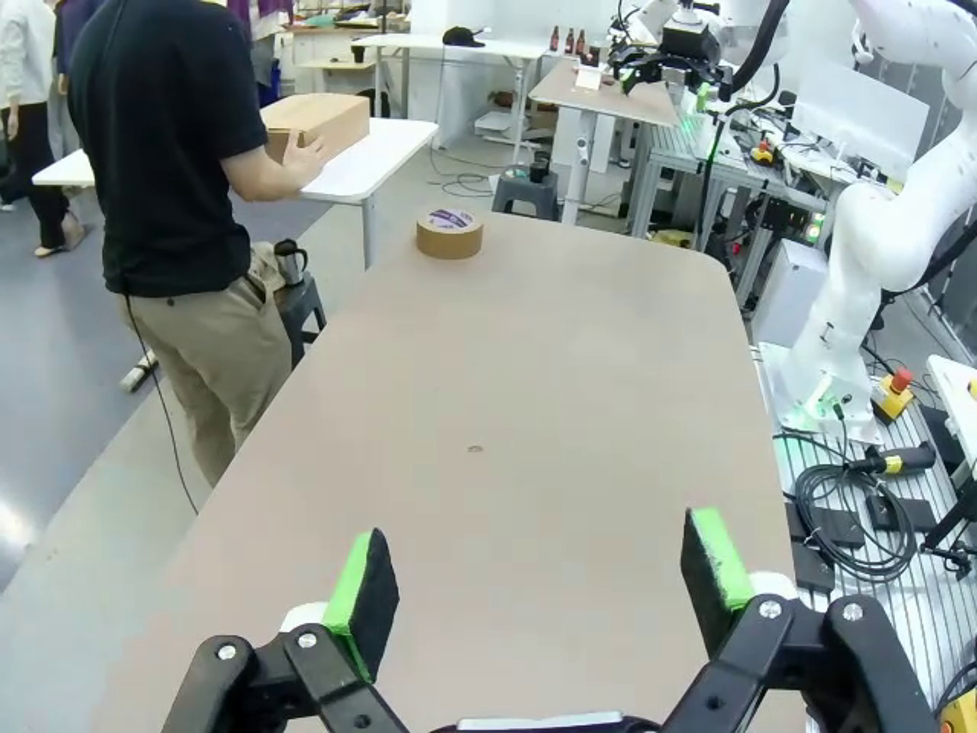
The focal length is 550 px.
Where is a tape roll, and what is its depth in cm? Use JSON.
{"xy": [449, 232], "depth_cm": 85.8}
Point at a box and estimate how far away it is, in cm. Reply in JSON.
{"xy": [338, 118], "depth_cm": 119.1}
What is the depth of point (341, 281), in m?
2.420
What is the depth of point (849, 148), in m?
1.905
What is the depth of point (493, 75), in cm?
459.3
